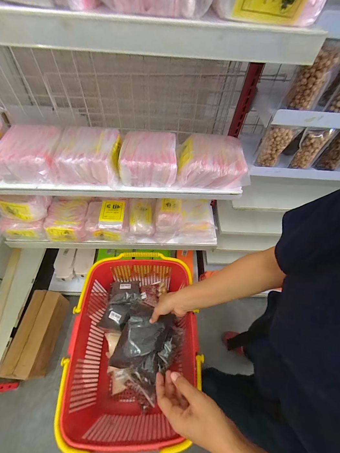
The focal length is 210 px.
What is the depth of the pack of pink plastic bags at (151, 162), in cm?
63.7
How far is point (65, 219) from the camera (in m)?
0.829
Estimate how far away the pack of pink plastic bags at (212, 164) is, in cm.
64.0
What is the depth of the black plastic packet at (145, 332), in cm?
58.1
